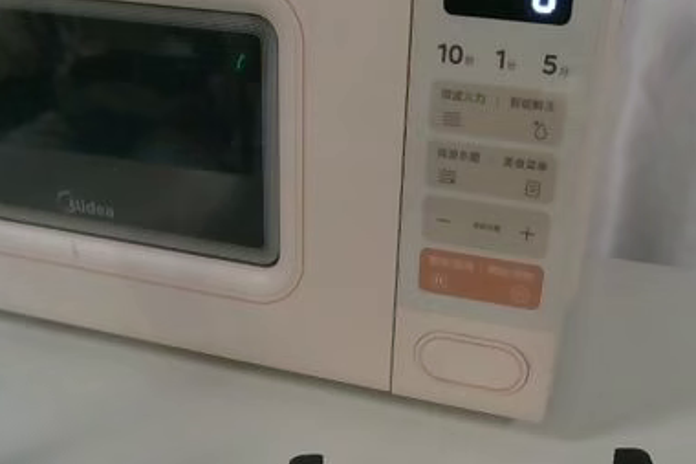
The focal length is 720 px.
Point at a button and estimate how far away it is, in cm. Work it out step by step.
Pixel: (469, 362)
Opposite edges: (417, 353), (529, 371)
Span in the image = sqrt((529 - 417)^2 + (371 - 353)^2) = 113 px
True span ≈ 5.6 cm
Distance from the camera = focal length * true span / span in the image = 720 * 5.6 / 113 = 35.7 cm
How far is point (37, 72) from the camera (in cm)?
36.3
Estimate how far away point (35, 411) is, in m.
0.36
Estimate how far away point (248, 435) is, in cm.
35.7
